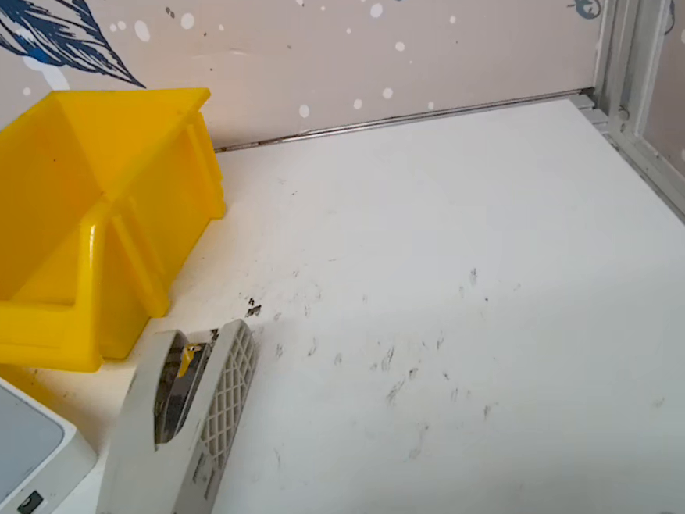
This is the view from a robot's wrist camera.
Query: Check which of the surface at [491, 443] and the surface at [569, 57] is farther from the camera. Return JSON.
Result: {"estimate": "surface at [569, 57]"}
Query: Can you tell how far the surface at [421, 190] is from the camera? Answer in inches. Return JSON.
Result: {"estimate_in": 14.8}
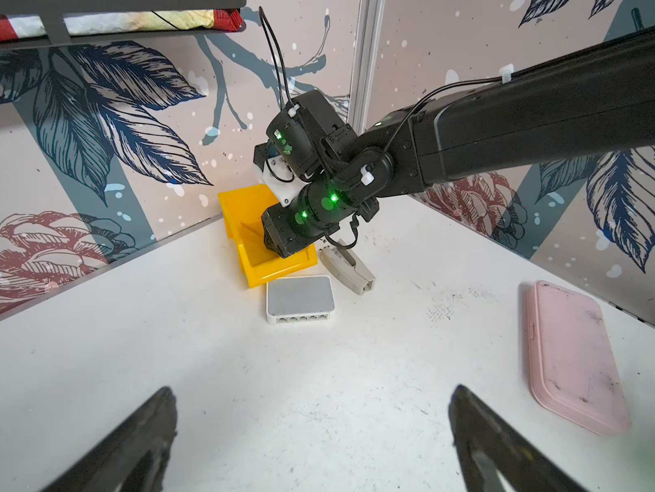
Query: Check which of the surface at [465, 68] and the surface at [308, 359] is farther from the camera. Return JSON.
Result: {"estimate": "surface at [465, 68]"}
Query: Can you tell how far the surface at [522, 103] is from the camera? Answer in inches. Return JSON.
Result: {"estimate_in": 7.1}
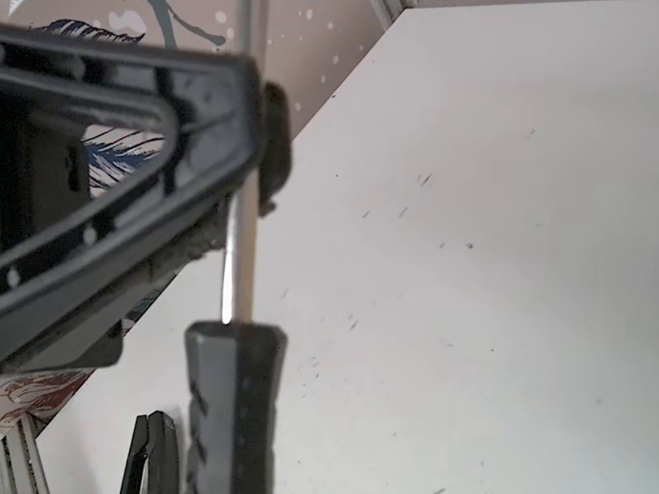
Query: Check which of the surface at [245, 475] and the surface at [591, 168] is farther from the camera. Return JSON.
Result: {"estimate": "surface at [591, 168]"}
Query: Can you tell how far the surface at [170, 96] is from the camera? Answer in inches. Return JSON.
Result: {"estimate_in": 3.3}
